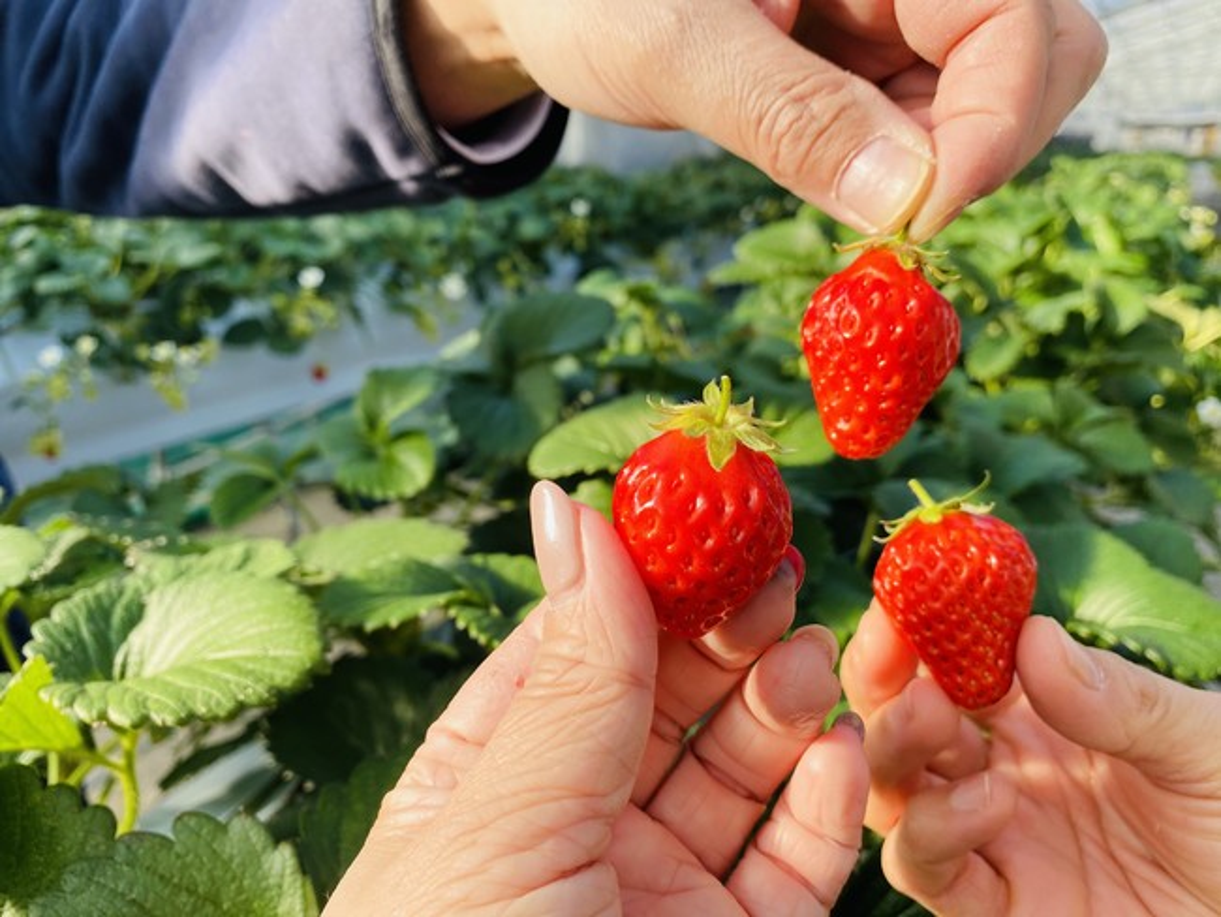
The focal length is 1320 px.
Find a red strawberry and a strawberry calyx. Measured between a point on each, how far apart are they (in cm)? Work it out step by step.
Red strawberry: pixel (703, 512), depth ≈ 22.8 cm
Strawberry calyx: pixel (720, 423), depth ≈ 23.4 cm
Gap in the image plane ≈ 1.6 cm
Depth gap = 23.4 − 22.8 = 0.6 cm
Distance = √(gap in the image plane² + depth gap²) = √(1.6² + 0.6²) = 1.7 cm
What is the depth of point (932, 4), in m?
0.297
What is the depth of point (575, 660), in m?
0.217
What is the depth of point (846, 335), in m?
0.277
